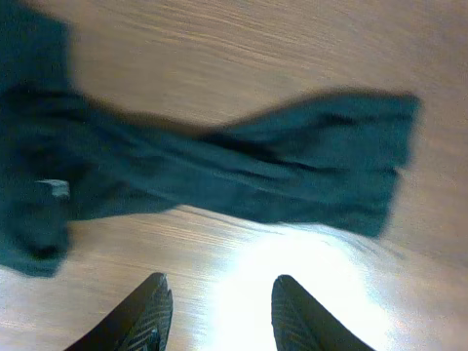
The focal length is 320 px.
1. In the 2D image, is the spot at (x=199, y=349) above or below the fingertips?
below
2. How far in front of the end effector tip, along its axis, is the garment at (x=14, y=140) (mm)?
211 millimeters
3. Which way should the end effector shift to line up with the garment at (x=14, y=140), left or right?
left
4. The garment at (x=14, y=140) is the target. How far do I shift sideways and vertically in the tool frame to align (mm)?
left 197 millimeters, down 24 millimeters
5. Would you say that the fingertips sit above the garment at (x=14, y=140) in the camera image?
no
